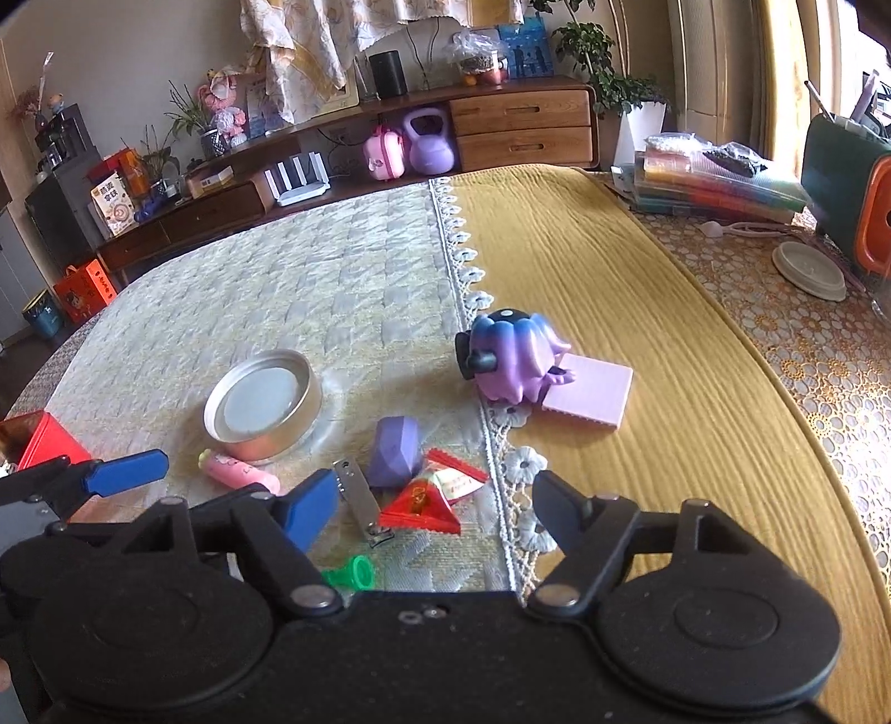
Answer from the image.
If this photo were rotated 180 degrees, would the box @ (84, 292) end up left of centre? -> no
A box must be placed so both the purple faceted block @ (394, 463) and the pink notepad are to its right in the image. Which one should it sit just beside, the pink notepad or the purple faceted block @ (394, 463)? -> the purple faceted block
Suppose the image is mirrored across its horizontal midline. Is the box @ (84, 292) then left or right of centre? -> left
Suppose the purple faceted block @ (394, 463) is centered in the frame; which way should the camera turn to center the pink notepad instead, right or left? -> right
